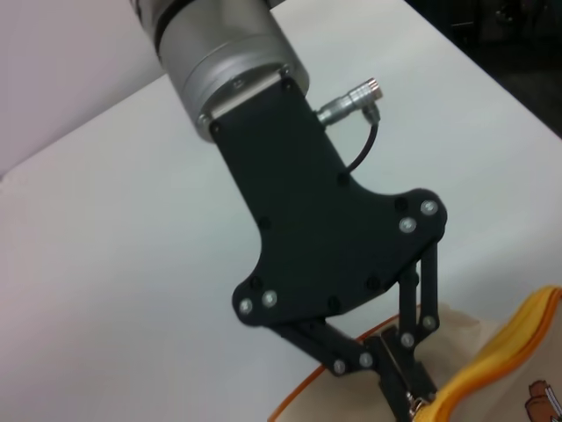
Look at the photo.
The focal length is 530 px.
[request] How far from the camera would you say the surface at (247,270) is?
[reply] 20.1 inches from the camera.
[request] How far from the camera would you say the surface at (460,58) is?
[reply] 21.6 inches from the camera.
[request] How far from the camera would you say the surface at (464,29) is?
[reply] 66.6 inches from the camera.
